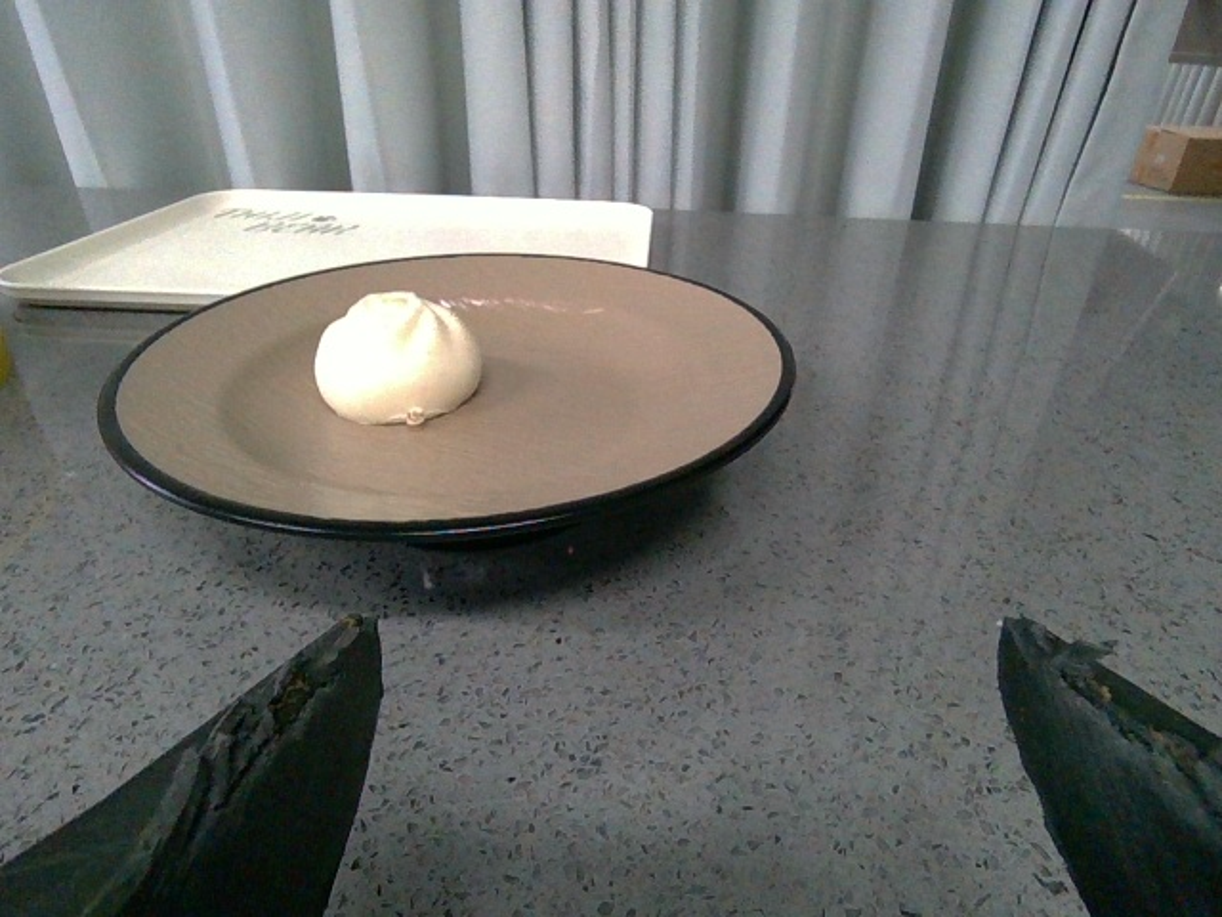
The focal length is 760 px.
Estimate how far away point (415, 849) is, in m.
0.153
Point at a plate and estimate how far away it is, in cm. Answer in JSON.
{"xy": [631, 383], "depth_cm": 29.2}
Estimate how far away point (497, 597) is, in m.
0.220
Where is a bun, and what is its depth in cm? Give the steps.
Pixel: (398, 356)
Endpoints: (316, 358), (482, 358)
Size in pixels = 482 - 316 = 166 px
Actual size ≈ 5.6 cm
Depth = focal length * actual size / size in pixels = 760 * 5.6 / 166 = 25.6 cm
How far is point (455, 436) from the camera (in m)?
0.262
